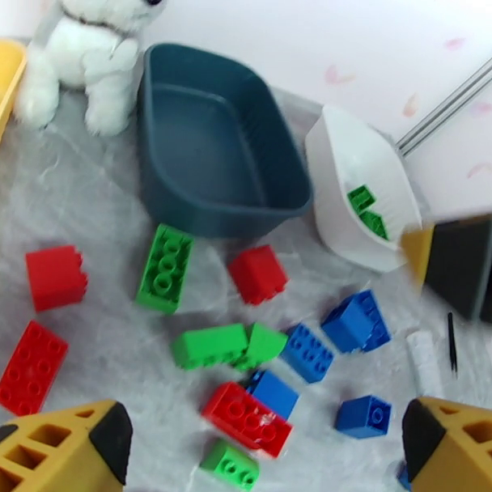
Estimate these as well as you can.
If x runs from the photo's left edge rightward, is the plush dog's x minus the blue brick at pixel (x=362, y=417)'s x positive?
no

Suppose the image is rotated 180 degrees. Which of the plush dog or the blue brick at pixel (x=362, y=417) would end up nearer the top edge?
the blue brick

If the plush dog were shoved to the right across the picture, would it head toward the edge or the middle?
the middle

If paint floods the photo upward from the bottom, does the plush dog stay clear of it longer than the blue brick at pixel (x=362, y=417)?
yes

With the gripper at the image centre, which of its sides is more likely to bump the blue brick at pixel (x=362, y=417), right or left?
right

